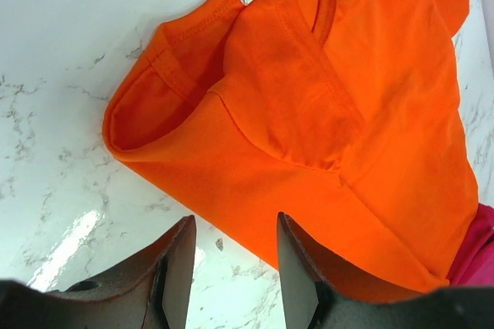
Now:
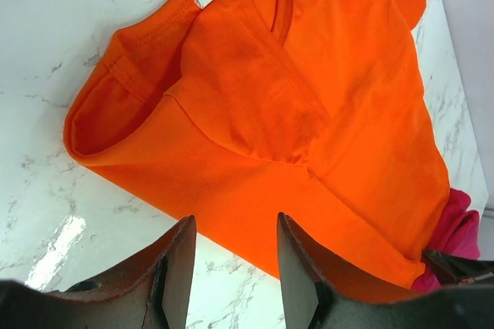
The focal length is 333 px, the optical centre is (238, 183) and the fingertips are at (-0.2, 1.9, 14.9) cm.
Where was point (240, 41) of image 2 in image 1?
[281, 41]
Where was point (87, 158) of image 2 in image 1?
[124, 153]
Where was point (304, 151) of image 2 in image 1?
[338, 158]
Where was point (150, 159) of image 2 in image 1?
[187, 157]
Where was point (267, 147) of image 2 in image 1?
[301, 151]
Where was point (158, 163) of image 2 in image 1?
[194, 162]
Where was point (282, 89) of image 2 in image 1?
[319, 92]
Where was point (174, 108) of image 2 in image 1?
[218, 106]
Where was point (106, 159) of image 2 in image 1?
[142, 155]
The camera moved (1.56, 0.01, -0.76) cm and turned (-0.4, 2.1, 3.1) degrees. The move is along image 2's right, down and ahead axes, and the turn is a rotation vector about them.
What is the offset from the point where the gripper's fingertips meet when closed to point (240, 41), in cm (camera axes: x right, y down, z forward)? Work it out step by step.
Same point in image 1: (281, 41)
Lens distortion: small
Corrected for the turn = (281, 41) rotated by (0.4, -2.1, -3.1) degrees = (261, 37)
Parallax in x = 261 - 240 = 21 px
Pixels from centre = 261 - 238 = 23 px
Depth = (focal length * move right - pixels from centre * move ahead) / parallax = (333 * 1.56 - 23 * (-0.76)) / 21 = (519.48 - (-17.48)) / 21 = 536.96 / 21 = 25.6 cm
Right of the camera = (x - centre x) * depth / focal length = (240 - 238) * 25.6 / 333 = 0.2 cm
Down from the camera = (y - centre y) * depth / focal length = (41 - 183) * 25.6 / 333 = -10.9 cm
From the fingertips = (right, down, depth) - fingertips = (0.2, -10.9, 25.6) - (-0.2, 1.9, 14.9) = (0.4, -12.8, 10.7) cm
Would closing now pinch that exact spot? no
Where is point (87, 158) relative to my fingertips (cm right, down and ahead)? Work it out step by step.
Same point in image 1: (124, 153)
Lens distortion: small
Corrected for the turn = (124, 153) rotated by (0.4, -2.1, -3.1) degrees = (109, 157)
Parallax in x = 109 - 87 = 22 px
Pixels from centre = 109 - 238 = -129 px
Depth = (focal length * move right - pixels from centre * move ahead) / parallax = (333 * 1.56 - (-129) * (-0.76)) / 22 = (519.48 - 98.04) / 22 = 421.44 / 22 = 19.2 cm
Right of the camera = (x - centre x) * depth / focal length = (87 - 238) * 19.2 / 333 = -8.7 cm
Down from the camera = (y - centre y) * depth / focal length = (158 - 183) * 19.2 / 333 = -1.4 cm
From the fingertips = (right, down, depth) - fingertips = (-8.7, -1.4, 19.2) - (-0.2, 1.9, 14.9) = (-8.5, -3.3, 4.3) cm
Would closing now pinch that exact spot? no
